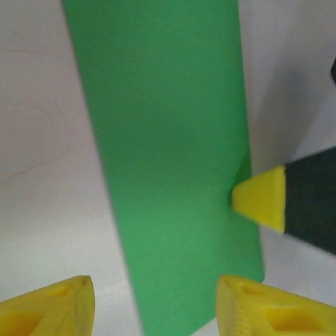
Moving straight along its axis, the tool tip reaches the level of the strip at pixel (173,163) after 8.0 cm.
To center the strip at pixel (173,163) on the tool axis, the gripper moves 1.0 cm to the right and 0.8 cm up.
